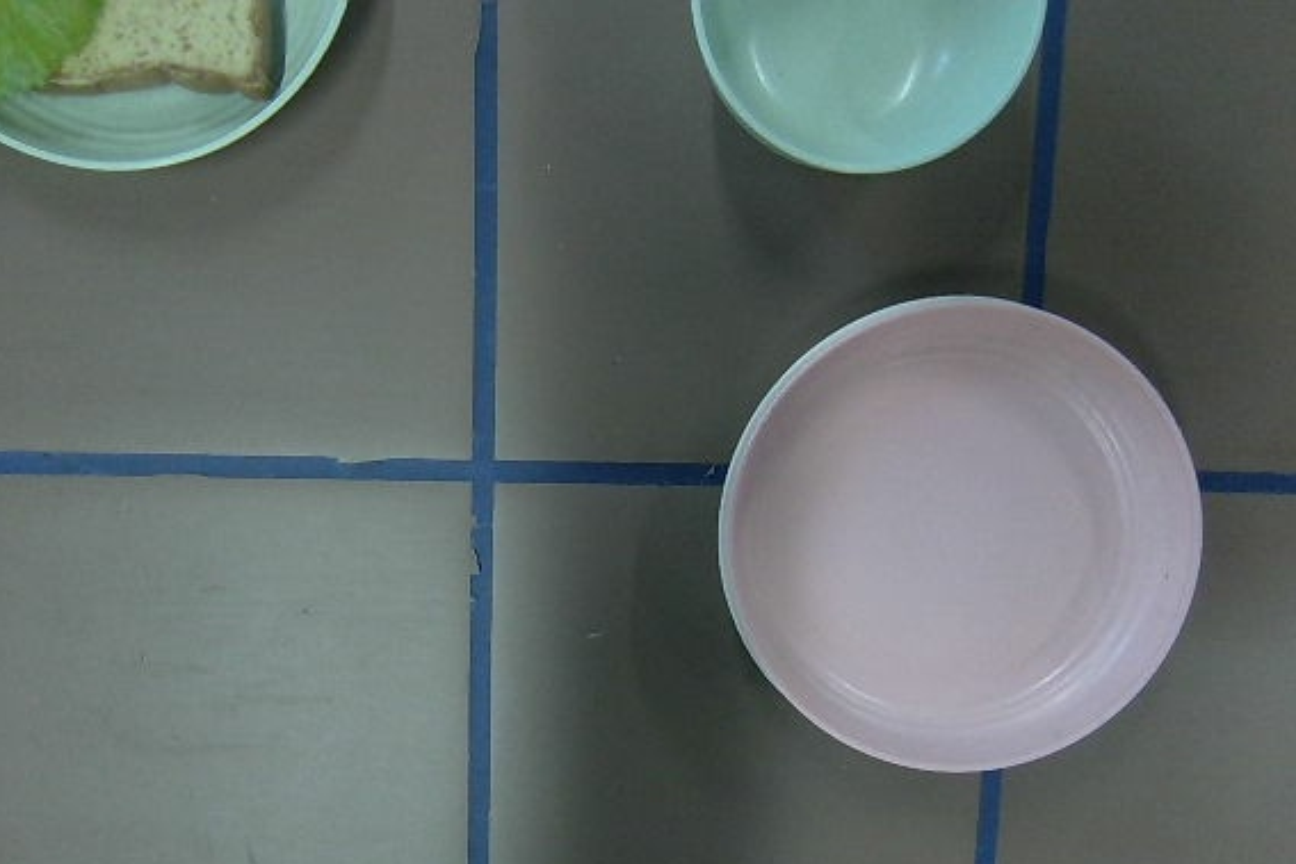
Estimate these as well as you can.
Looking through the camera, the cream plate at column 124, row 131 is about 44 centimeters away.
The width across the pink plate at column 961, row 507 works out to 20 centimeters.
